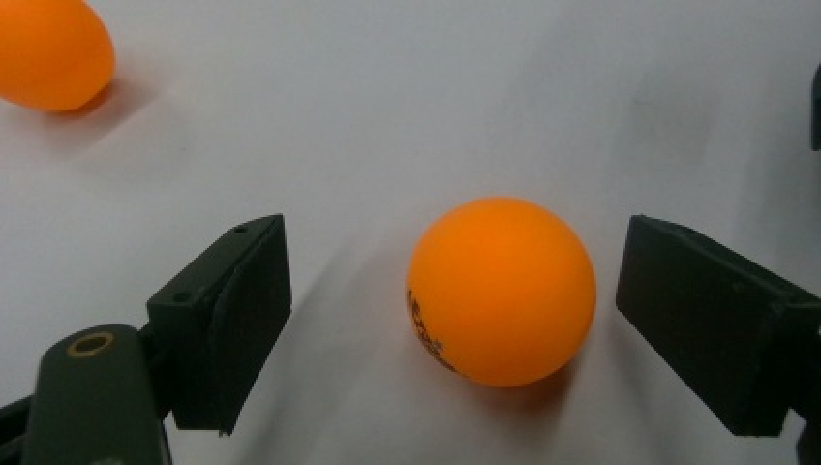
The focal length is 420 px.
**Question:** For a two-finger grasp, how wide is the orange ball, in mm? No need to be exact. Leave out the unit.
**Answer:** 36

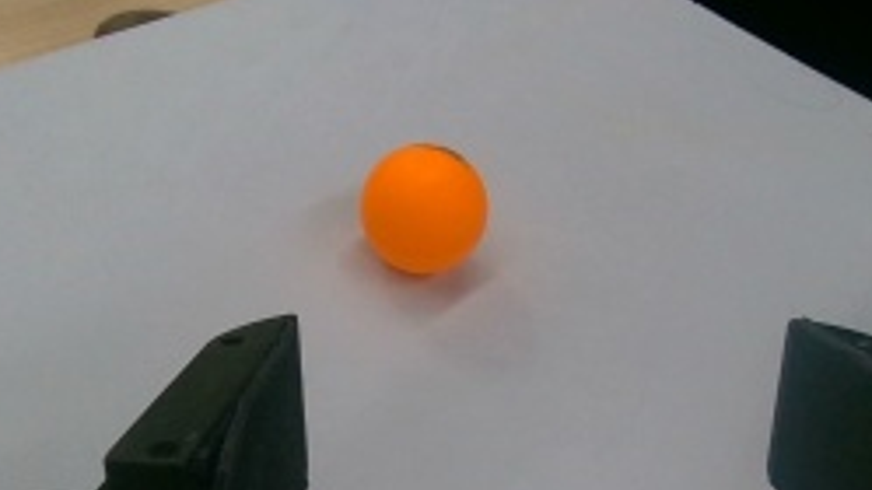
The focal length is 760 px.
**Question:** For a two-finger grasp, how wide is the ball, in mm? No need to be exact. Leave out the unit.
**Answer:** 40

